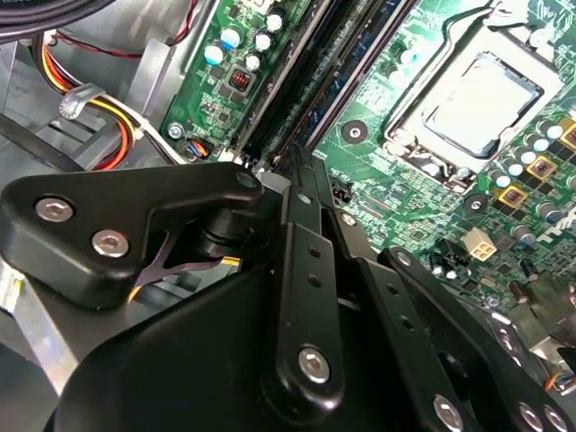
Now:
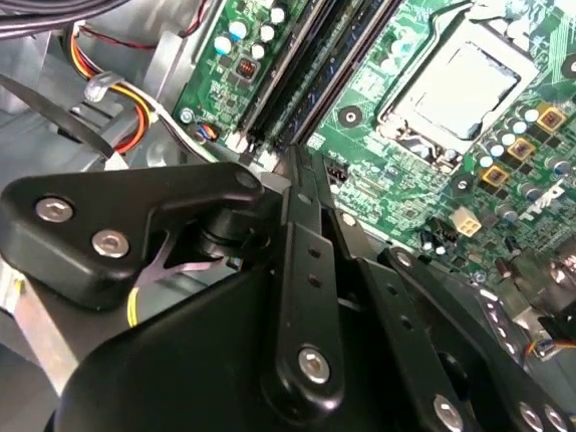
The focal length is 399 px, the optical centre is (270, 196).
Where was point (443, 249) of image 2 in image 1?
[453, 273]
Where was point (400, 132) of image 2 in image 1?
[409, 149]
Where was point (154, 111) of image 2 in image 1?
[138, 126]
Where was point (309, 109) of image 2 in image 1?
[311, 127]
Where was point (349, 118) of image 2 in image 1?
[353, 133]
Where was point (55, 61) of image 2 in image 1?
[29, 72]
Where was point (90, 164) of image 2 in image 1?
hidden
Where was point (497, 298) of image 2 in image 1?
[510, 322]
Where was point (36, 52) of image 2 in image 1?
[2, 65]
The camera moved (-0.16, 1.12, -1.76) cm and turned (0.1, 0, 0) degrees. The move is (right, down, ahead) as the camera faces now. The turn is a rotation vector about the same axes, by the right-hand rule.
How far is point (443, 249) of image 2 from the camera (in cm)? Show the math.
Match in image 1: (453, 273)
Lens distortion: small
Corrected for the turn = (453, 273) rotated by (-0.1, 0, 0) degrees = (453, 274)
Shift in y = 274 - 249 = 25 px
Pixels from centre = 274 - 196 = 78 px
Depth = (focal length * move down - pixels from centre * move ahead) / shift = (399 * 1.12 - 78 * (-1.76)) / 25 = (446.88 - (-137.28)) / 25 = 584.16 / 25 = 23.4 cm
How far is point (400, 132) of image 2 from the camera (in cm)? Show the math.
Match in image 1: (409, 149)
Lens distortion: small
Corrected for the turn = (409, 149) rotated by (-0.1, 0, 0) degrees = (409, 150)
Shift in y = 150 - 132 = 18 px
Pixels from centre = 150 - 196 = -46 px
Depth = (focal length * move down - pixels from centre * move ahead) / shift = (399 * 1.12 - (-46) * (-1.76)) / 18 = (446.88 - 80.96) / 18 = 365.92 / 18 = 20.3 cm
